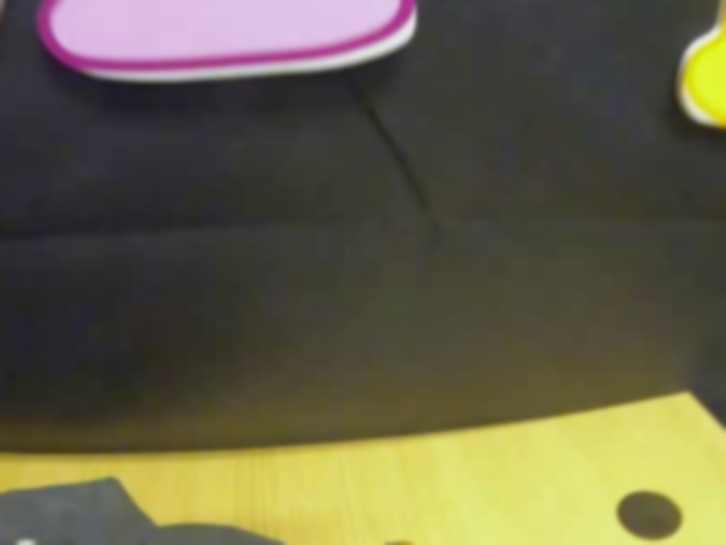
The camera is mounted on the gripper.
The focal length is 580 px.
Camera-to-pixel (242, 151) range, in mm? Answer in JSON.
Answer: {"estimate_mm": 239}
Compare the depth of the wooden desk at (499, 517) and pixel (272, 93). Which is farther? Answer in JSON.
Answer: {"estimate": "wooden desk at (499, 517)"}
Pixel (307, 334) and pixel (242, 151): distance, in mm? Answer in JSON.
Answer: {"estimate_mm": 135}
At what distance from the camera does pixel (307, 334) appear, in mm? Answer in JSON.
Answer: {"estimate_mm": 327}
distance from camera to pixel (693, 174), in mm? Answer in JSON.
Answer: {"estimate_mm": 302}
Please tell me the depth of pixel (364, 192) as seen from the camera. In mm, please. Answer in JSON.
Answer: {"estimate_mm": 268}
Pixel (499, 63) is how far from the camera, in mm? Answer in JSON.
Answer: {"estimate_mm": 238}
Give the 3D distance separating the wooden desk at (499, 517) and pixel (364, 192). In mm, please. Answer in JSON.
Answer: {"estimate_mm": 269}
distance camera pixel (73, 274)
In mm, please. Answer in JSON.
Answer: {"estimate_mm": 261}
